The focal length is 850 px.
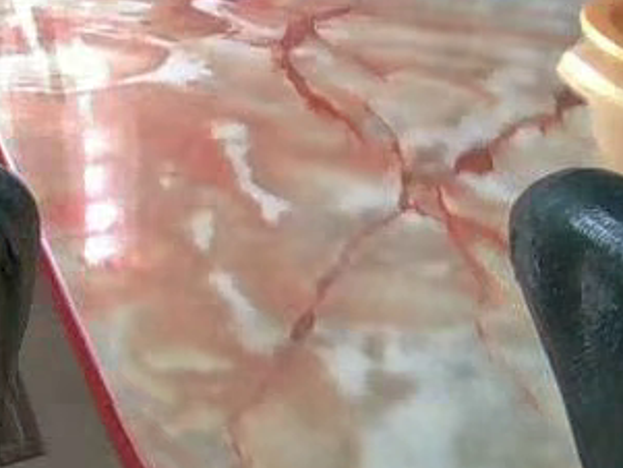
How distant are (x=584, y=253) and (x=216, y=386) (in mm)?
135

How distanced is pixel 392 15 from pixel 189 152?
19.8 centimetres

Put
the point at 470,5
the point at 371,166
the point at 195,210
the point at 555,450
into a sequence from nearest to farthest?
the point at 555,450, the point at 195,210, the point at 371,166, the point at 470,5

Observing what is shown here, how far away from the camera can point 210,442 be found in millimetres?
195

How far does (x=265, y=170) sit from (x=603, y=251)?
8.70 inches

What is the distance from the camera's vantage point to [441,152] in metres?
0.327

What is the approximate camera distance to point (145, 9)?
436mm

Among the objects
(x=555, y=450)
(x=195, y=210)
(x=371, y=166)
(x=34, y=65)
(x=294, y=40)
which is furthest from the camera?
(x=294, y=40)

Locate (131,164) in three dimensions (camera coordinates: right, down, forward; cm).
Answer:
(-6.4, -2.5, 29.6)

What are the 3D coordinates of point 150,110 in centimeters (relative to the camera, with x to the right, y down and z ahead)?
(-6.5, -4.9, 33.4)

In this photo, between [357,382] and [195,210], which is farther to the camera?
[195,210]

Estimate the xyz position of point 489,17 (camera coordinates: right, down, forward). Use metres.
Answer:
(0.098, -0.121, 0.477)

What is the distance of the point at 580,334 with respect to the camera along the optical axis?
0.091m

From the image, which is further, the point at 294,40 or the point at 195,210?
the point at 294,40

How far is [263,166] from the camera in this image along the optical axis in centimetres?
30.5

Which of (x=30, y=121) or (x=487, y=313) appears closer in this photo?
(x=487, y=313)

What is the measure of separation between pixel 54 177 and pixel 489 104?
188mm

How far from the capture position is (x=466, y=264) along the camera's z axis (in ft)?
0.869

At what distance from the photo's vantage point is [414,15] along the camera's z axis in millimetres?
469

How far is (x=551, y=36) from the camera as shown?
0.455 m

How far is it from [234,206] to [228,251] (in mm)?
27

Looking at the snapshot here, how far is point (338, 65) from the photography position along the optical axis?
0.393m

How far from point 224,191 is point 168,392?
96 mm
